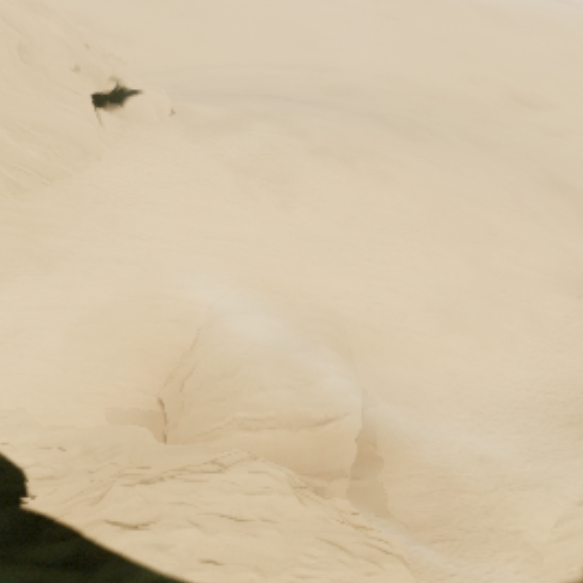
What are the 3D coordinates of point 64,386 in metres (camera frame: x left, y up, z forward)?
(10.18, -4.44, 31.60)

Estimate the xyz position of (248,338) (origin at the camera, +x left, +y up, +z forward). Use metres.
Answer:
(1.82, -2.21, 30.47)

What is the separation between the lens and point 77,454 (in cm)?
1915

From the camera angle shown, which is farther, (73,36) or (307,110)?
(307,110)

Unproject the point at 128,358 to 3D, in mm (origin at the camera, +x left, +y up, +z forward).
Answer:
(7684, -3346, 33389)

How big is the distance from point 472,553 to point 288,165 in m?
29.2

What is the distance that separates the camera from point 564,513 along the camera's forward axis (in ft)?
99.8

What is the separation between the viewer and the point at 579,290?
4998 cm

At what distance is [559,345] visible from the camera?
43766 millimetres

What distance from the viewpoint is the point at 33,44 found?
4381 cm

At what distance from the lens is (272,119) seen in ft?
188

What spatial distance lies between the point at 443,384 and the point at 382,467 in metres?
7.54

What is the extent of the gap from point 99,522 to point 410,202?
39.9 m

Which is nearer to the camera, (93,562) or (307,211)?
(93,562)

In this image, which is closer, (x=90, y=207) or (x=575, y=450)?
(x=575, y=450)

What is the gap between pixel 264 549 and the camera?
14250mm

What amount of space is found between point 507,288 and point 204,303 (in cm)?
2092

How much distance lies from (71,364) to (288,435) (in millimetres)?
11109

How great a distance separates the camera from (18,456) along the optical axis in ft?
62.0

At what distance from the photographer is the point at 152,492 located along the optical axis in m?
15.1

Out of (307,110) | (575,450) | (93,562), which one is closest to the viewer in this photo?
(93,562)

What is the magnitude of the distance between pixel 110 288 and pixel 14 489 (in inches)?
762

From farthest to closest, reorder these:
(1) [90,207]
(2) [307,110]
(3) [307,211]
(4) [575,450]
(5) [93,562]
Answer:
(2) [307,110] → (3) [307,211] → (1) [90,207] → (4) [575,450] → (5) [93,562]
